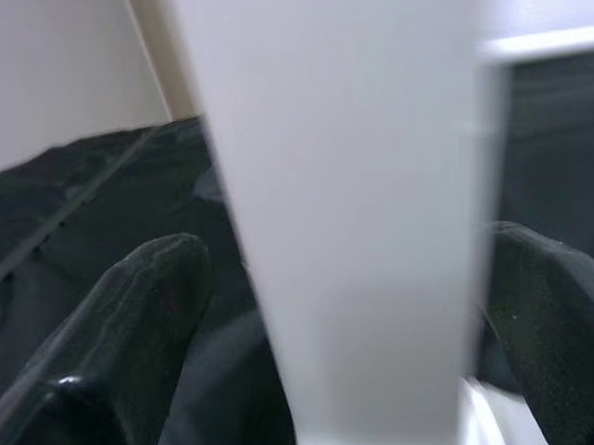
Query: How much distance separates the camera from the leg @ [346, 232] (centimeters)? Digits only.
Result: 7.0
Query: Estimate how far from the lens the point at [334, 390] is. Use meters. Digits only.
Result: 0.092
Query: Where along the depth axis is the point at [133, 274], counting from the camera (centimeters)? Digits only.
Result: 7.3
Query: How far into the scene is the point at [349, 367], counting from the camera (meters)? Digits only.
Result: 0.086
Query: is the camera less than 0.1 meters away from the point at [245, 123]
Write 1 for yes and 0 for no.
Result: 1
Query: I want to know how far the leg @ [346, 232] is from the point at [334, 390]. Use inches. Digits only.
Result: 1.6
